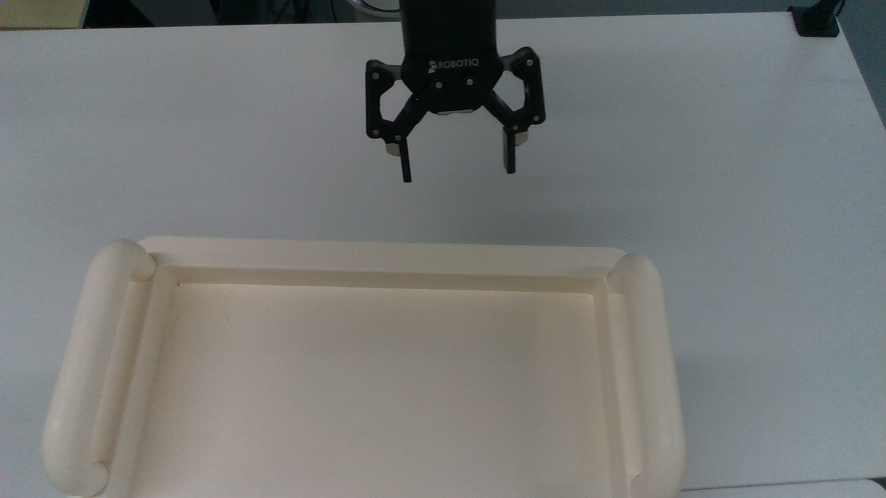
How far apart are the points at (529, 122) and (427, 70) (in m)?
0.10
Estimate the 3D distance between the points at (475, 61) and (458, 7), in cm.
5.4
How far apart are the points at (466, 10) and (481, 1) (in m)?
0.01
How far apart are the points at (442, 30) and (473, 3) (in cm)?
2.9
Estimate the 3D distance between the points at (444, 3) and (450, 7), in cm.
0.6
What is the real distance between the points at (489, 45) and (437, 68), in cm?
4.5
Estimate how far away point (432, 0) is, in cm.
44.5
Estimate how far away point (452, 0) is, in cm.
44.4
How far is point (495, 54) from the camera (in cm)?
49.1
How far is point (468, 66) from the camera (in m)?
0.49
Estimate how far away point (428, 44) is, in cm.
46.3
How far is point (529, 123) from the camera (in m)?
0.53
